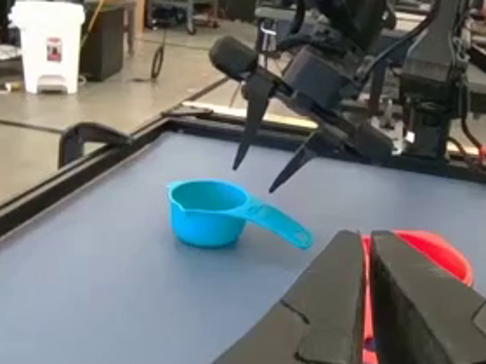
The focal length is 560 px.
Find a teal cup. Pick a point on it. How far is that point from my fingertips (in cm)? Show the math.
Where the fingertips would meet: pixel (368, 254), depth ≈ 11.0 cm
Teal cup: pixel (219, 214), depth ≈ 48.6 cm
Ahead = object depth - fingertip depth = 48.6 - 11.0 = 37.6 cm
Right of the fingertips ≈ -9.3 cm
Down from the fingertips ≈ 3.1 cm
Total distance = √(ahead² + right² + down²) = √(37.6² + (-9.3)² + 3.1²) = 38.9 cm
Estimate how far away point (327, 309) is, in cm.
7.2
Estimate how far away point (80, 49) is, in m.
4.49
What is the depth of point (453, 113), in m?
0.75
